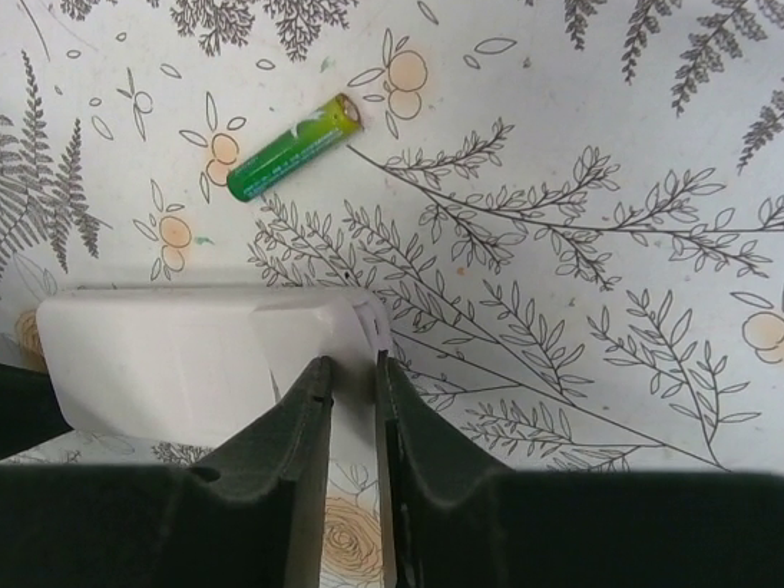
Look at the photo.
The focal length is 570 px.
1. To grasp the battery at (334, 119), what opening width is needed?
1.0 centimeters.
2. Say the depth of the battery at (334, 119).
14.8 centimeters.
